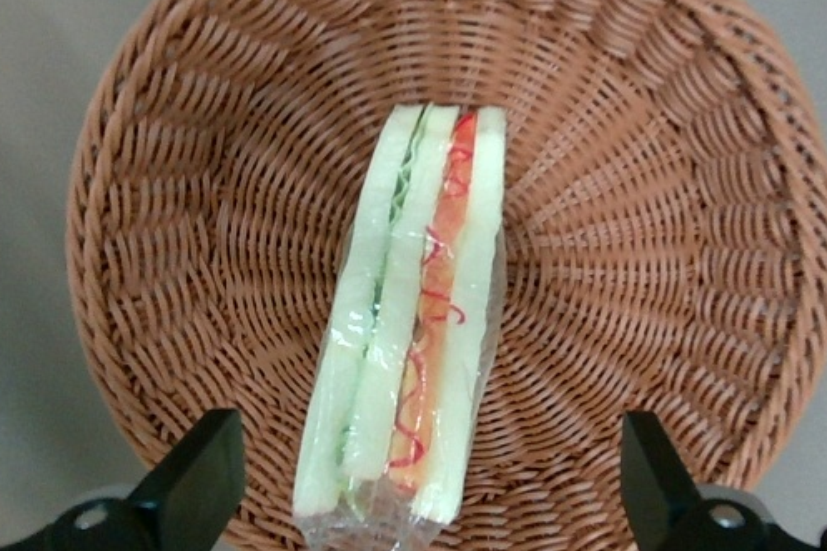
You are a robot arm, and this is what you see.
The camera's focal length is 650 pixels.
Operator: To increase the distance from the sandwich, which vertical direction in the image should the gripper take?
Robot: down
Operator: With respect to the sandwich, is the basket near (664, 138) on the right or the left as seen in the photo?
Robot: right
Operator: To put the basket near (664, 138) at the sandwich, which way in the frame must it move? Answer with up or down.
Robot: down
